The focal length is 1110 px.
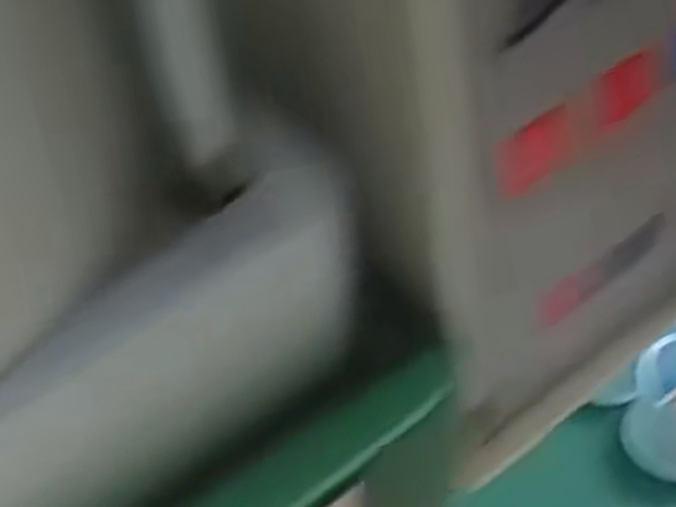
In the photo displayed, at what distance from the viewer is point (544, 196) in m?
0.165

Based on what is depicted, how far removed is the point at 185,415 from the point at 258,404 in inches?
0.42

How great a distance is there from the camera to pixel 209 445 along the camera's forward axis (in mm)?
156

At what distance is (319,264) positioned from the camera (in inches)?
5.75

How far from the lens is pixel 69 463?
5.76 inches

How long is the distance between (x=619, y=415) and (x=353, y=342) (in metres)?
0.430

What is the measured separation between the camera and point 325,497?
5.91 inches

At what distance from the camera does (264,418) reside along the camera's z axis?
6.23 inches

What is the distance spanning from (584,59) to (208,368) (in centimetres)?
6.8

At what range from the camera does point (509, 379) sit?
0.190 meters

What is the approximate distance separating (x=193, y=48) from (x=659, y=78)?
80 mm

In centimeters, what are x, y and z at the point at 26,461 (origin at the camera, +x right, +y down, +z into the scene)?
(-3.9, 2.6, 14.3)

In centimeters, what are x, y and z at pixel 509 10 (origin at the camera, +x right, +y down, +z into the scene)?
(2.2, -3.1, 14.0)

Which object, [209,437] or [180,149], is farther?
[209,437]

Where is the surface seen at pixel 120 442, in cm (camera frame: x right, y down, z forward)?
(-2.9, 2.5, 15.0)

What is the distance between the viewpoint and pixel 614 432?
560 mm

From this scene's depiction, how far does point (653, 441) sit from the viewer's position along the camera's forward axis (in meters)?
0.553

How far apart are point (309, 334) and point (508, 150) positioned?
0.038 m
